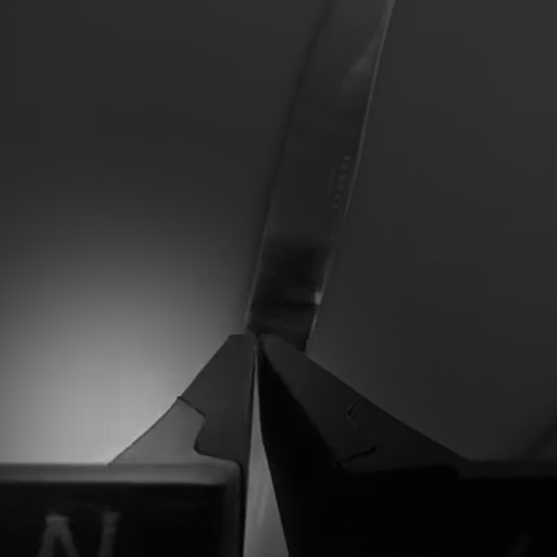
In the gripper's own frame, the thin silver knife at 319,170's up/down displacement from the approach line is 0.034 metres up.
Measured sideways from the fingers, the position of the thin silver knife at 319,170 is 0.018 metres right.
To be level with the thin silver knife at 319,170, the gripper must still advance 0.042 metres.
